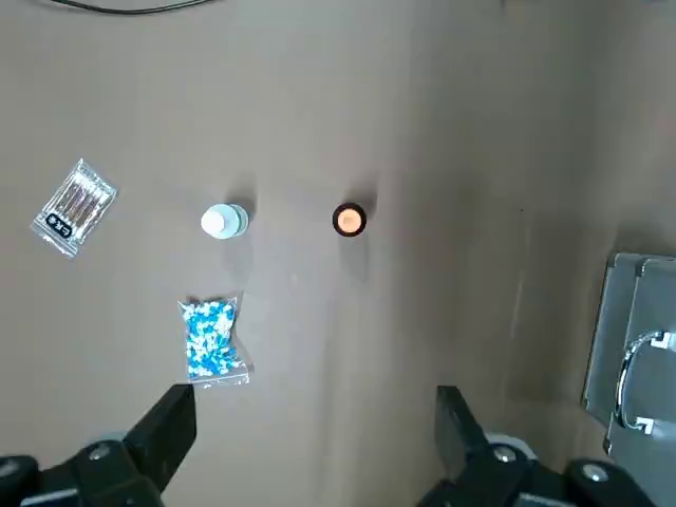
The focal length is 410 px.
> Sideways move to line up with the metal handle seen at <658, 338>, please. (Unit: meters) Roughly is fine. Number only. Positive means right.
+0.34
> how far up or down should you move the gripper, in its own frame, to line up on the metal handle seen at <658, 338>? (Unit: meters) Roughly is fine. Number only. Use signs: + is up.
-0.07
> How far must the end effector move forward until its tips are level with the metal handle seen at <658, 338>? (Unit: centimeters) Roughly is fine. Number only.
27
